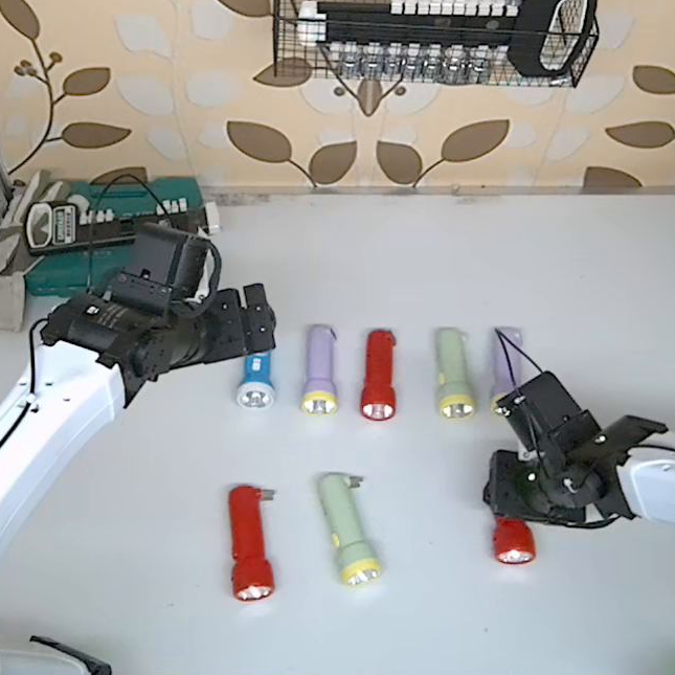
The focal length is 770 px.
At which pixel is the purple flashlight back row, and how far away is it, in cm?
(318, 399), 96.4 cm
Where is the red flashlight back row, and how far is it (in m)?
(378, 402), 0.964 m
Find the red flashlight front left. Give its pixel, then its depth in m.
(253, 576), 0.834 m
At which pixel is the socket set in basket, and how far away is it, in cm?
(545, 25), 84.8 cm
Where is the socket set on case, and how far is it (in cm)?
(45, 227), 109.9 cm
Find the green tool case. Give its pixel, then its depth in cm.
(58, 273), 106.8 cm
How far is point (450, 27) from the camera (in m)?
0.855
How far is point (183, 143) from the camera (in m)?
1.197
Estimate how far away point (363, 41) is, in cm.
86.8
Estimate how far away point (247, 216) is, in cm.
122.3
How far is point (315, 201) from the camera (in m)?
1.233
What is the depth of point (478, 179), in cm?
124.6
